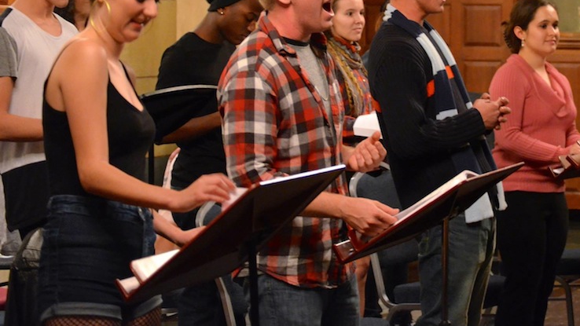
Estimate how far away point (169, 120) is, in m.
5.738
